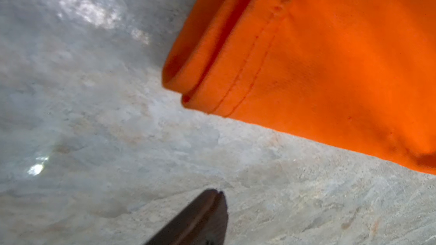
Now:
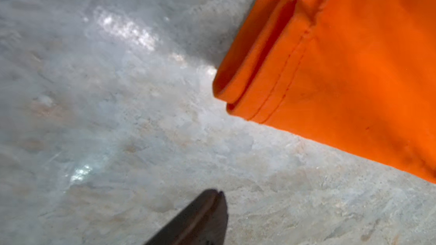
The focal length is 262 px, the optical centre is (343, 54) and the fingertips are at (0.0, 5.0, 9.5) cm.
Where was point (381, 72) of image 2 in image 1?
[363, 57]
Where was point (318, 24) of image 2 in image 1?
out of view
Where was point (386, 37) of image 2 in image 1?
[371, 17]
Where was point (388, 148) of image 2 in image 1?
[372, 138]
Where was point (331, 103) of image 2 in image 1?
[308, 91]
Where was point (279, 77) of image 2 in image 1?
[245, 62]
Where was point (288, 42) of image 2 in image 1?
[255, 20]
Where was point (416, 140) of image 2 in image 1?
[401, 128]
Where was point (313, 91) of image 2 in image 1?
[287, 78]
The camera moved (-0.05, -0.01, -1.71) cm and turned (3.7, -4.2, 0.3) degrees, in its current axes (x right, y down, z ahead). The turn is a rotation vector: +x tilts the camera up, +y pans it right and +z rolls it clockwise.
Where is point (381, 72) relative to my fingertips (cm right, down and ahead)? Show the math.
In image 1: (363, 57)
Lens distortion: small
With the camera's turn undone = (363, 57) rotated by (-3.7, 4.2, -0.3) degrees = (383, 74)
Parallax in x = 383 − 381 = 2 px, too small to triangulate
Depth by eye ≈ 13.9 cm
Right of the camera = (x − centre x) × depth ÷ focal length = (381 − 343) × 13.9 ÷ 262 = 2.0 cm
Down from the camera = (y − centre y) × depth ÷ focal length = (72 − 54) × 13.9 ÷ 262 = 1.0 cm
Offset = (right, down, depth) − fingertips = (2.0, 1.0, 13.9) − (0.0, 5.0, 9.5) = (2.0, -4.0, 4.4) cm
Is that point where the fingertips would close? no
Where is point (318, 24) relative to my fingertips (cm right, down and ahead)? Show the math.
In image 1: out of view, so can't triangulate
Depth by eye ≈ 11.5 cm
Right of the camera = (x − centre x) × depth ÷ focal length = (318 − 343) × 11.5 ÷ 262 = -1.1 cm
Down from the camera = (y − centre y) × depth ÷ focal length = (24 − 54) × 11.5 ÷ 262 = -1.3 cm
Offset = (right, down, depth) − fingertips = (-1.1, -1.3, 11.5) − (0.0, 5.0, 9.5) = (-1.1, -6.3, 2.0) cm
Is that point where the fingertips would close? no
